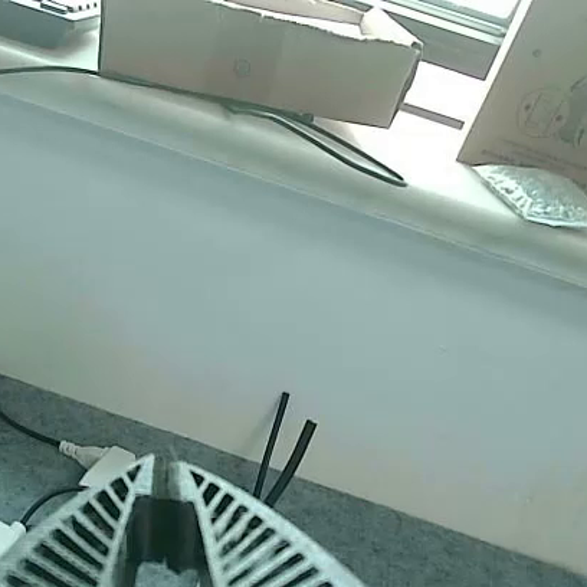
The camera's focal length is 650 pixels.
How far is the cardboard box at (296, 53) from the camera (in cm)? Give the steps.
Real size ≈ 18.3 cm
Endpoints: (102, 22), (413, 73)
Size in pixels = √((413 − 102)² + (73 − 22)²) = 315 px
Depth = focal length × real size ÷ size in pixels = 650 × 18.3 ÷ 315 = 37.8 cm
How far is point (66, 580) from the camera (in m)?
0.094
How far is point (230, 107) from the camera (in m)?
0.388
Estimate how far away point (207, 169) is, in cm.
41.3
